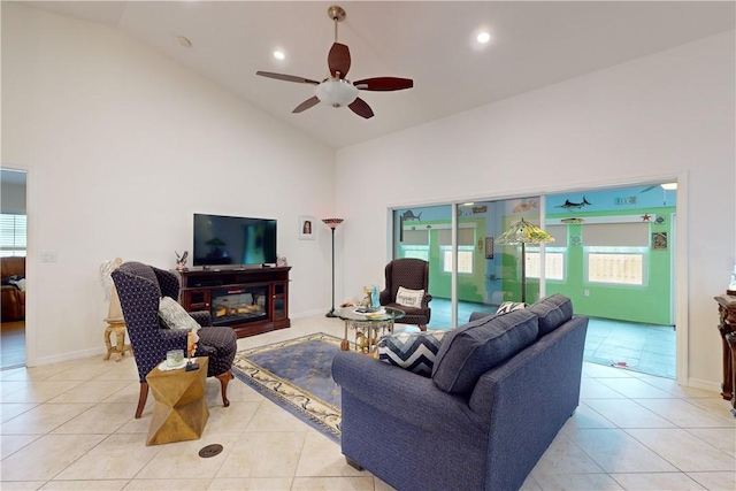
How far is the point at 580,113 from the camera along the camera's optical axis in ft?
11.8

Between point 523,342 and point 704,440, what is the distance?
1.77m

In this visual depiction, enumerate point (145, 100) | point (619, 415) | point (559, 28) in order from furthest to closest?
point (145, 100), point (559, 28), point (619, 415)

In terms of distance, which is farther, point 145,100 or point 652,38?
point 145,100

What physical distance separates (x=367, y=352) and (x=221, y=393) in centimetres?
145

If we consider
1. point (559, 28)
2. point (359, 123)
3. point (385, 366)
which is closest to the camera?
point (385, 366)

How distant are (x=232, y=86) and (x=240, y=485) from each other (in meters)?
5.09

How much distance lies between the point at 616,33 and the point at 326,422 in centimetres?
431

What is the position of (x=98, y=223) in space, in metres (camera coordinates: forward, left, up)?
(3.83, 3.29, 0.27)

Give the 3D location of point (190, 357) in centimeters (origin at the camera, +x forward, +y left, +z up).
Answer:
(224, 127, -80)

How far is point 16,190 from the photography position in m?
6.20

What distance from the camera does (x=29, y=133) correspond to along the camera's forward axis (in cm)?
342

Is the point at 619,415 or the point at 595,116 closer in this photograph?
the point at 619,415

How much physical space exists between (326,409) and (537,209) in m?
3.50

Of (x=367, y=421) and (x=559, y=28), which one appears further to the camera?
(x=559, y=28)

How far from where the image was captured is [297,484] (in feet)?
5.76

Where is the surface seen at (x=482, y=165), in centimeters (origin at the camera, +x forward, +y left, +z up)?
(443, -161, 114)

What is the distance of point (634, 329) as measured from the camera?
16.5 feet

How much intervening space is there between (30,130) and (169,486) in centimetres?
403

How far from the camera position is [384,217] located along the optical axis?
5.62 m

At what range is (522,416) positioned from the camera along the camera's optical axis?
60.2 inches

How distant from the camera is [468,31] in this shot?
123 inches

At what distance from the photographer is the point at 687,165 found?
9.95 feet
